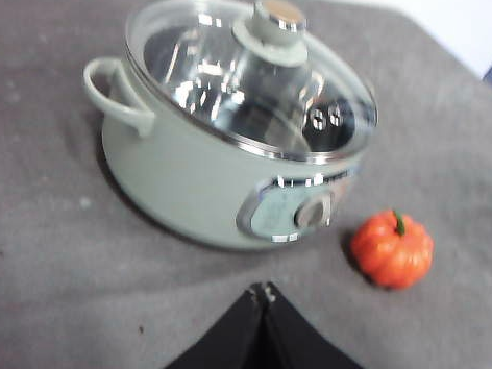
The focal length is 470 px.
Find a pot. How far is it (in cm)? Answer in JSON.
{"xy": [202, 161], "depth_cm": 35.9}
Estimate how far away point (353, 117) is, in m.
0.466
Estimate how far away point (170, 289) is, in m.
0.402
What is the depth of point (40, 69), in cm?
53.2
